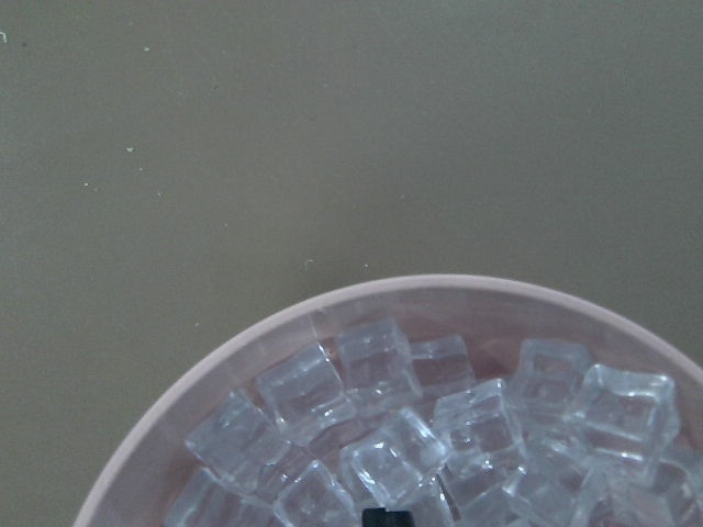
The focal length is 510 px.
Between the spot at pixel (97, 122) and the spot at pixel (458, 451), the one lying at greater depth is the spot at pixel (97, 122).
Of the two, the spot at pixel (665, 254) and the spot at pixel (317, 345), the one nearest the camera is the spot at pixel (317, 345).
Along the camera's viewing axis, the spot at pixel (410, 164) is 9.2in out.
